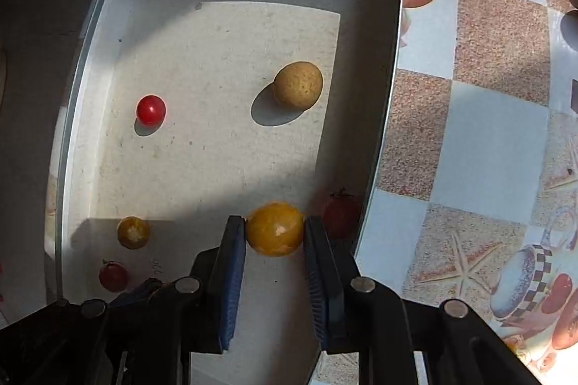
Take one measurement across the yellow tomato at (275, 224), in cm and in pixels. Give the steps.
Physical size ~ 2.2 cm
Endpoints: (275, 201), (275, 257)
Size in the image = 257 - 201 = 56 px
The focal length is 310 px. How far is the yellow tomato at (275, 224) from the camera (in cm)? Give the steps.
Distance = focal length * physical size / size in the image = 310 * 2.2 / 56 = 12.2 cm
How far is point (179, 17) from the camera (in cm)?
20.3
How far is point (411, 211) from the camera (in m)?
0.150
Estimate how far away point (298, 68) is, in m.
0.149
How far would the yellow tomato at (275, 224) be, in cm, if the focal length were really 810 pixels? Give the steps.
Distance = focal length * physical size / size in the image = 810 * 2.2 / 56 = 31.8 cm
